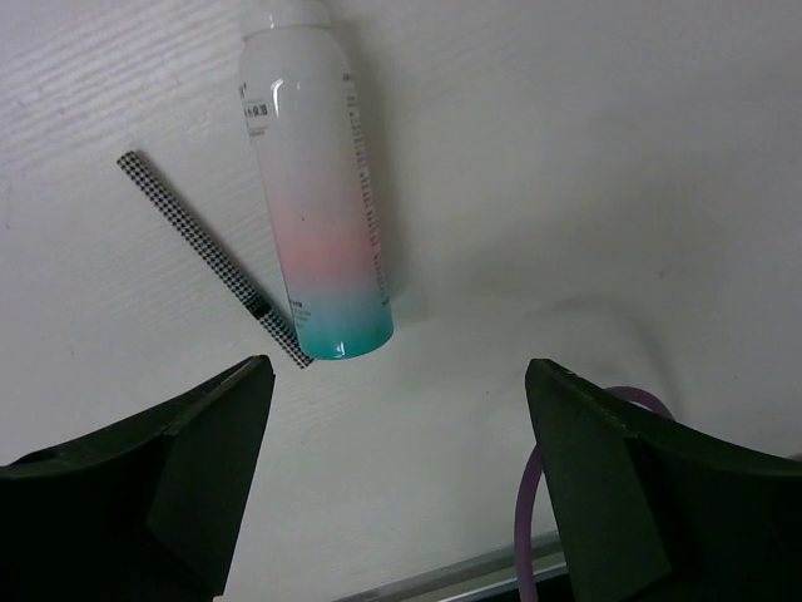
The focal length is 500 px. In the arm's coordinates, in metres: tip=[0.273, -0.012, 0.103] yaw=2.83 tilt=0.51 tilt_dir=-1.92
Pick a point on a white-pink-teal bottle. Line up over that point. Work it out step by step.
White-pink-teal bottle: pixel (296, 75)
Where the gripper would land: (396, 273)
Gap right in the picture ~ -0.034 m
Gap up in the picture ~ 0.086 m
Picture right, in the arm's axes = (cos(yaw), sin(yaw)) = (cos(2.83), sin(2.83)) = (-0.952, 0.307)
Picture up, in the arm's axes = (-sin(yaw), cos(yaw)) = (-0.307, -0.952)
Move = gap right * picture right + gap up * picture up = -0.034 * (-0.952, 0.307) + 0.086 * (-0.307, -0.952) = (0.006, -0.092) m
Target = tip + move = (0.273, -0.012) + (0.006, -0.092) = (0.279, -0.104) m
Length of the move = sqrt(0.006**2 + (-0.092)**2) = 0.092 m
Lined up before moving (within 0.02 m)? 0.092 >= 0.02, so no
